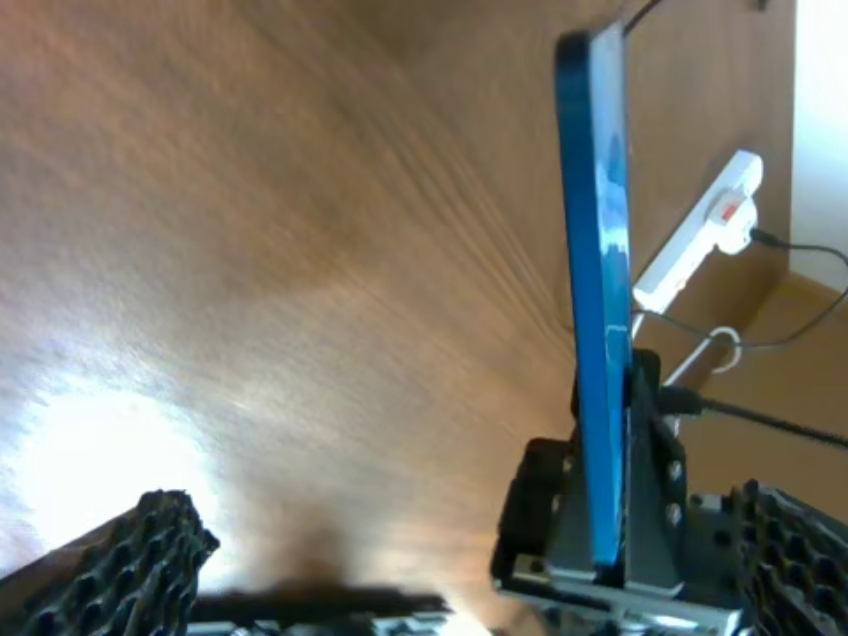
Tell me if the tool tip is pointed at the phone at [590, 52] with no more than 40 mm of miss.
No.
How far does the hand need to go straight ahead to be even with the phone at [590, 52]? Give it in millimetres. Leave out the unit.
51
